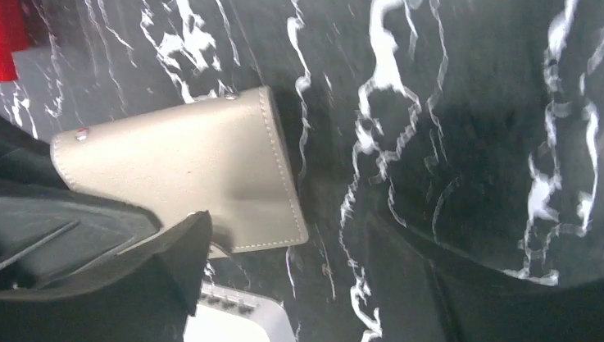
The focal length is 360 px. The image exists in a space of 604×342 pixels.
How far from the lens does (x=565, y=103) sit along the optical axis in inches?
4.32

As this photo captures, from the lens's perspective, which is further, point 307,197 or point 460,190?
point 307,197

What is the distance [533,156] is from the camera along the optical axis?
12.0 cm

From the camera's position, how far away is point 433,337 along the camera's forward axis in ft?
0.29

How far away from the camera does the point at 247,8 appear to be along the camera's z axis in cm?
15.3

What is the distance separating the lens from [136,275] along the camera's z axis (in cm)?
8.3

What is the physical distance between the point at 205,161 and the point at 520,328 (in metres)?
0.13

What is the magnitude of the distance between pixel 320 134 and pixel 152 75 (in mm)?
111

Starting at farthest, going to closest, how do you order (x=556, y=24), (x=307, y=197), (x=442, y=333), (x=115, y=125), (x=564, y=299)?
1. (x=307, y=197)
2. (x=115, y=125)
3. (x=556, y=24)
4. (x=442, y=333)
5. (x=564, y=299)

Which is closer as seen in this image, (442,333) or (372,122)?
(442,333)

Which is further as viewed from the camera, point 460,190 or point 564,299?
point 460,190

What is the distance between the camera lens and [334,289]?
0.20 metres

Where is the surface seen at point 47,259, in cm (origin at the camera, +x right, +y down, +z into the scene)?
(-12.5, 4.3, 16.9)

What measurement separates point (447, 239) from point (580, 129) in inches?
2.44

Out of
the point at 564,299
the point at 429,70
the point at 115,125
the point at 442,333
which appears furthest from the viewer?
the point at 115,125

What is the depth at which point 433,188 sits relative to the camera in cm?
14.3

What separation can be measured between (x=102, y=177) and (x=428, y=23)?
150mm

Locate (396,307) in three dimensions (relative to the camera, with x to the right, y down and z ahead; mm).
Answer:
(31, 45, 117)

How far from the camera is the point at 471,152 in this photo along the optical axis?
0.426ft

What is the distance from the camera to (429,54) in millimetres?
124

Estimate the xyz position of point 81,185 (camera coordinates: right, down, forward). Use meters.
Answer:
(-0.104, 0.007, 0.163)

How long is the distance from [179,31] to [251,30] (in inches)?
1.81

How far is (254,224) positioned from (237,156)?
37mm
